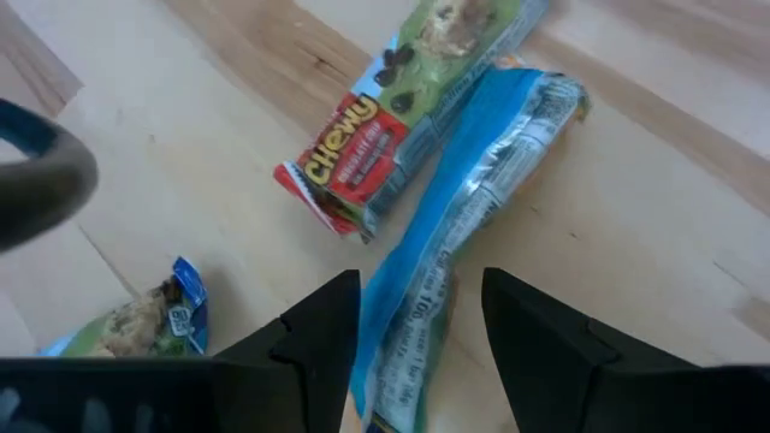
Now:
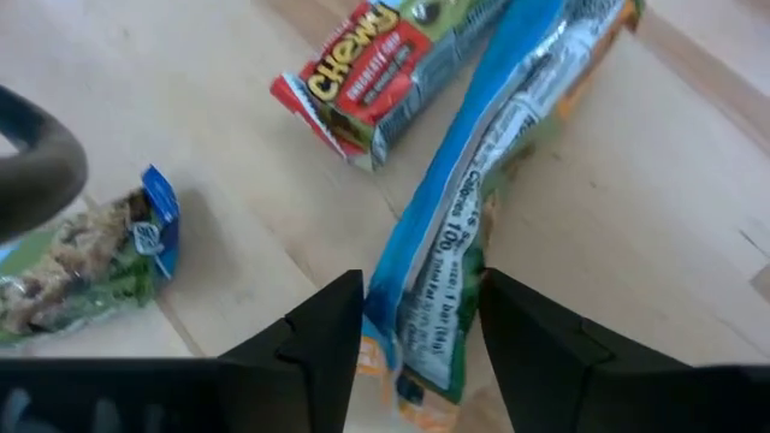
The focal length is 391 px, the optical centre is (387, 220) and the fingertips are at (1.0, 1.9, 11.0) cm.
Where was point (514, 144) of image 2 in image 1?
[480, 226]
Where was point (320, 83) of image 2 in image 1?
[315, 169]
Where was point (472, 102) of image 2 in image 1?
[440, 188]
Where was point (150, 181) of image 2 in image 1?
[180, 269]
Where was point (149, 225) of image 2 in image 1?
[182, 308]
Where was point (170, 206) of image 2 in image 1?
[197, 289]
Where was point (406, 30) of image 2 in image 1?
[384, 119]
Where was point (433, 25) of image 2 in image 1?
[408, 113]
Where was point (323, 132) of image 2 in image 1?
[319, 214]
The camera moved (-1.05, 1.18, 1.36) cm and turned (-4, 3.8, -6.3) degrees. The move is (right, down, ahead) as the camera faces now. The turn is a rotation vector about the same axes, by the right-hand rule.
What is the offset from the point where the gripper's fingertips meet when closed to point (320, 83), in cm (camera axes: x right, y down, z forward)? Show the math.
In image 1: (315, 169)
Lens distortion: small
Corrected for the turn = (315, 169) rotated by (4, -3.8, 6.3) degrees = (295, 131)
Disparity in y = 131 − 83 = 48 px
Pixels from centre = 131 − 220 = -89 px
Depth = (focal length × move down − pixels from centre × move ahead) / disparity = (391 × 1.18 − (-89) × 1.36) / 48 = (461.38 − (-121.04)) / 48 = 582.42 / 48 = 12.1 cm
Right of the camera = (x − centre x) × depth / focal length = (320 − 387) × 12.1 / 391 = -2.1 cm
Down from the camera = (y − centre y) × depth / focal length = (83 − 220) × 12.1 / 391 = -4.2 cm
Offset = (right, down, depth) − fingertips = (-2.1, -4.2, 12.1) − (1.0, 1.9, 11.0) = (-3.1, -6.1, 1.1) cm
Would closing now pinch that exact spot? no
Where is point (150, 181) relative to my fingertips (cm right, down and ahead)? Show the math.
In image 1: (180, 269)
Lens distortion: small
Corrected for the turn = (180, 269) rotated by (4, -3.8, 6.3) degrees = (144, 218)
Disparity in y = 218 − 181 = 37 px
Pixels from centre = 218 − 220 = -2 px
Depth = (focal length × move down − pixels from centre × move ahead) / disparity = (391 × 1.18 − (-2) × 1.36) / 37 = (461.38 − (-2.72)) / 37 = 464.1 / 37 = 12.5 cm
Right of the camera = (x − centre x) × depth / focal length = (150 − 387) × 12.5 / 391 = -7.6 cm
Down from the camera = (y − centre y) × depth / focal length = (181 − 220) × 12.5 / 391 = -1.2 cm
Offset = (right, down, depth) − fingertips = (-7.6, -1.2, 12.5) − (1.0, 1.9, 11.0) = (-8.6, -3.1, 1.5) cm
Would closing now pinch that exact spot? no
